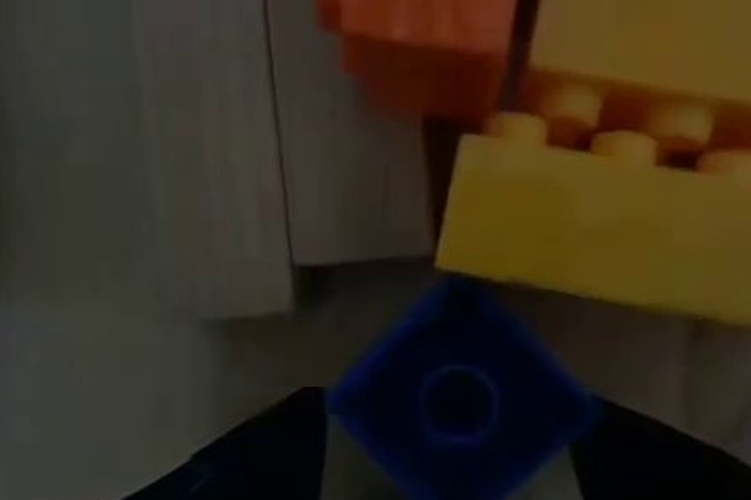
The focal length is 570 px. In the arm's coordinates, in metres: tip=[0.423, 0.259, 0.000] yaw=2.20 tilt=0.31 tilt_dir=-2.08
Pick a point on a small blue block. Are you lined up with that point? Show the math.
Small blue block: at (459, 405)
Spot straight below the gripper: (455, 409)
Gap right in the picture ≈ 0.001 m
Gap up in the picture ≈ 0.005 m
Picture right, in the arm's axes = (cos(yaw), sin(yaw)) = (cos(2.20), sin(2.20)) = (-0.589, 0.808)
Picture up, in the arm's axes = (-sin(yaw), cos(yaw)) = (-0.808, -0.589)
Move = gap right × picture right + gap up × picture up = 0.001 × (-0.589, 0.808) + 0.005 × (-0.808, -0.589) = (-0.005, -0.002) m
Target = tip + move = (0.423, 0.259) + (-0.005, -0.002) = (0.418, 0.257) m
Distance to move = √((-0.005)² + (-0.002)²) = 0.005 m
Lined up (within 0.02 m)? 0.005 < 0.02, so yes
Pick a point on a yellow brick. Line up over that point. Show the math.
Yellow brick: at (572, 222)
Spot straight below the gripper: (455, 409)
Gap right in the picture ≈ 0.015 m
Gap up in the picture ≈ 0.032 m
Picture right, in the arm's axes = (cos(yaw), sin(yaw)) = (cos(2.20), sin(2.20)) = (-0.589, 0.808)
Picture up, in the arm's axes = (-sin(yaw), cos(yaw)) = (-0.808, -0.589)
Move = gap right × picture right + gap up × picture up = 0.015 × (-0.589, 0.808) + 0.032 × (-0.808, -0.589) = (-0.035, -0.007) m
Target = tip + move = (0.423, 0.259) + (-0.035, -0.007) = (0.388, 0.252) m
Distance to move = √((-0.035)² + (-0.007)²) = 0.036 m
Lined up before moving (within 0.02 m)? 0.036 ≥ 0.02, so no
